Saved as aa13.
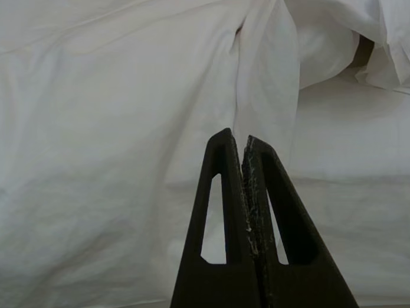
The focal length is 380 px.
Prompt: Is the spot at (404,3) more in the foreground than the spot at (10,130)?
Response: No

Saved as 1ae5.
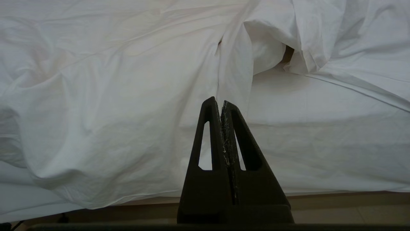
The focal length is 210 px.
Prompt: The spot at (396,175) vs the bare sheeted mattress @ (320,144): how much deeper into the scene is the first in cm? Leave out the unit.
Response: 10.4

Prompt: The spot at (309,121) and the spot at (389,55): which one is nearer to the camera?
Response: spot at (309,121)

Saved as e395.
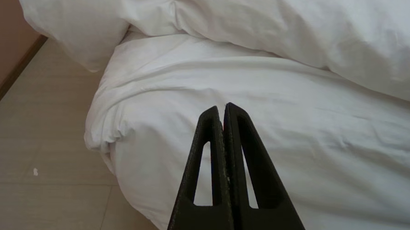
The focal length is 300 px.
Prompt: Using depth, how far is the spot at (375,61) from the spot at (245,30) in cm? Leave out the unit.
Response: 15.2

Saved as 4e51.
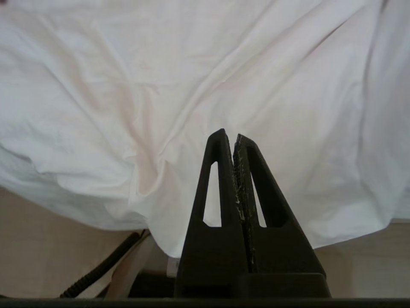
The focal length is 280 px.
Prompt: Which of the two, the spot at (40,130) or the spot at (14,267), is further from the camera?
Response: spot at (14,267)

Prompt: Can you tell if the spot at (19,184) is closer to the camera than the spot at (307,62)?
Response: No

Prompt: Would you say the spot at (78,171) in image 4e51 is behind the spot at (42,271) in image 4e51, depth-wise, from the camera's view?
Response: No

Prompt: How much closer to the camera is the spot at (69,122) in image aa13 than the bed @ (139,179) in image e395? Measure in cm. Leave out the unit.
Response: 19.9

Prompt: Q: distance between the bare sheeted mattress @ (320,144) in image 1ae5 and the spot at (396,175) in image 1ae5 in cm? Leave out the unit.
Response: 24.2

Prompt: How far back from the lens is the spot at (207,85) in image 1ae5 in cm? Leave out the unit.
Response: 29.2

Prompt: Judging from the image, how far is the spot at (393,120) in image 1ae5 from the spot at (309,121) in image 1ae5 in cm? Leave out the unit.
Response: 16.3

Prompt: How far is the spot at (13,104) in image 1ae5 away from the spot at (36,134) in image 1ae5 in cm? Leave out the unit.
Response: 3.9

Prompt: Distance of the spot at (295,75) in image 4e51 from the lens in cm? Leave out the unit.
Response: 27.8

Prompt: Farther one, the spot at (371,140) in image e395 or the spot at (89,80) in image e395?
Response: spot at (89,80) in image e395

